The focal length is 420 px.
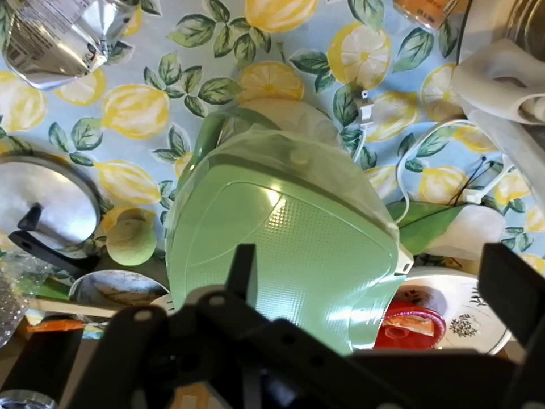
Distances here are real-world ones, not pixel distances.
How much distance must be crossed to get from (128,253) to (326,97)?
1.126 ft

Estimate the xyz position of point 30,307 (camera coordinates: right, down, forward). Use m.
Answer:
(-0.371, 0.158, 0.658)

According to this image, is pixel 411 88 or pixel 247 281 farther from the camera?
pixel 411 88

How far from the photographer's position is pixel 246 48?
47.7cm

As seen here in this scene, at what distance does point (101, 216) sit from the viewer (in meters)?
0.629

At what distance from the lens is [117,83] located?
50.5 cm

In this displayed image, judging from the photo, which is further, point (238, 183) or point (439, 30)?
point (439, 30)

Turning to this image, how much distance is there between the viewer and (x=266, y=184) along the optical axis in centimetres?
32.3

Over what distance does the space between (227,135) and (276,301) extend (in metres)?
0.160

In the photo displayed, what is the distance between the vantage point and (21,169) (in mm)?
551

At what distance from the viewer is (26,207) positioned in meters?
0.586

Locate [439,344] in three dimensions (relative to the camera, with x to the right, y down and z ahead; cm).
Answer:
(31.6, 26.5, 77.1)

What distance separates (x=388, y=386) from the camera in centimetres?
7.4

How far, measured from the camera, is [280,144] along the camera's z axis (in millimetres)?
338

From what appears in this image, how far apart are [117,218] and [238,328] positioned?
0.573 m

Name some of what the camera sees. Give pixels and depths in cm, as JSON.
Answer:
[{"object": "patterned bowl", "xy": [470, 318], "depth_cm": 72.1}, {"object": "pot lid", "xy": [36, 199], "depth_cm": 57.9}]

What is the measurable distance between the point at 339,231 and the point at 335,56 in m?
0.243

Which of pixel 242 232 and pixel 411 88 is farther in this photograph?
pixel 411 88
